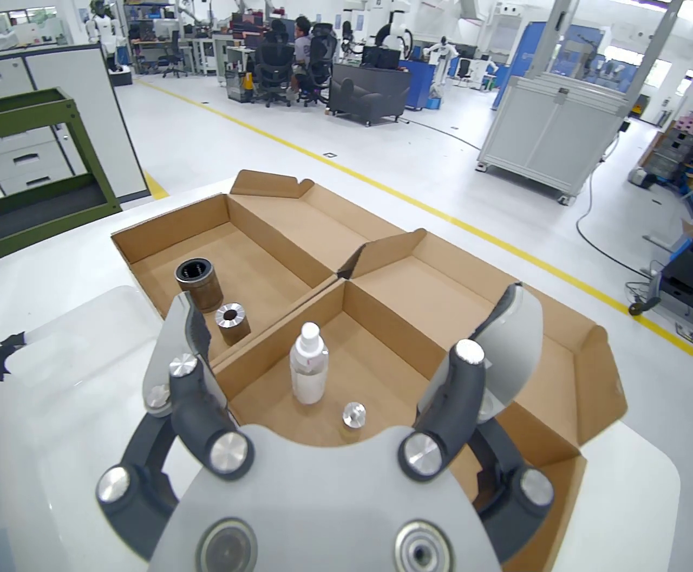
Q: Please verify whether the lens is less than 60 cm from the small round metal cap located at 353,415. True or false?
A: True.
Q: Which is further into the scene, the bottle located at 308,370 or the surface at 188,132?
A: It would be the surface at 188,132.
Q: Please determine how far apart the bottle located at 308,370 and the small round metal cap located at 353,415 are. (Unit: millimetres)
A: My estimate is 70 mm.
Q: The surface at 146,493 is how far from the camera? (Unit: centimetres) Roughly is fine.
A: Roughly 6 cm.
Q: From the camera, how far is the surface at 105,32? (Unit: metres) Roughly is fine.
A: 3.49 m.
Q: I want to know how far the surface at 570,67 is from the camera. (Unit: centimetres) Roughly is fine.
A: It's 183 cm away.
